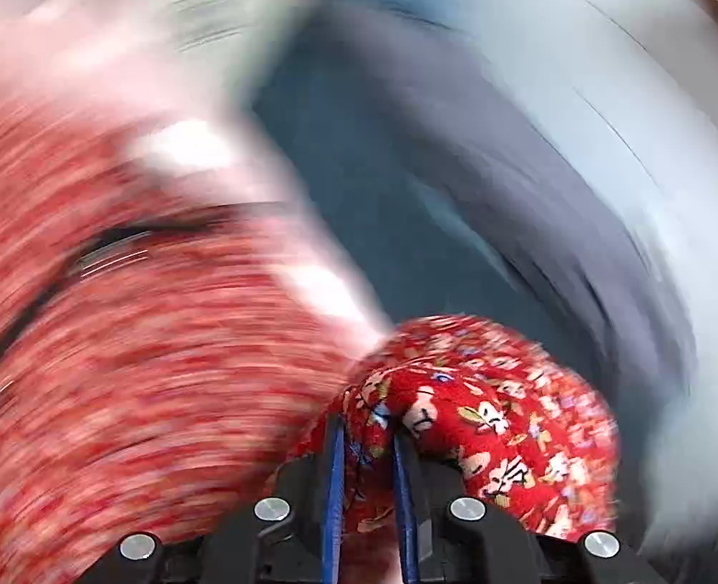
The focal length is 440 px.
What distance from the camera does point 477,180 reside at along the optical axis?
83.1 centimetres

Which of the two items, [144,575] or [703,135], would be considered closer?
[144,575]

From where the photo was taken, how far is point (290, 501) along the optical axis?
0.08 metres

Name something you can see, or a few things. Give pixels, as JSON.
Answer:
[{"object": "jacket", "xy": [467, 398]}]

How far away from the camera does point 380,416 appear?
111mm

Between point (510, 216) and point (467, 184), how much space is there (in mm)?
118

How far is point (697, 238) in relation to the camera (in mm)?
1126

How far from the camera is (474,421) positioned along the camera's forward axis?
10.3cm

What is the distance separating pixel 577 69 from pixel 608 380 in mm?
1316

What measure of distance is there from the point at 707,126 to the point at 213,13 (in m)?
1.52

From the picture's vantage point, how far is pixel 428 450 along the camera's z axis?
0.10 meters

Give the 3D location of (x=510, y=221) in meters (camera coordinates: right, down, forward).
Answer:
(0.282, -0.134, 0.780)

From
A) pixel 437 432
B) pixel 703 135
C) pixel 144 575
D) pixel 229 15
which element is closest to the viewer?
pixel 144 575

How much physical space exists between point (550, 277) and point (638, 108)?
104.9 centimetres

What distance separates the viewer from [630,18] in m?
1.20

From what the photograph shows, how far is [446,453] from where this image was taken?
0.10m

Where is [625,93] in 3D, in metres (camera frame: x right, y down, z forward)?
(0.963, -0.735, 1.267)

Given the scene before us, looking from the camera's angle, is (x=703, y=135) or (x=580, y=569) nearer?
(x=580, y=569)
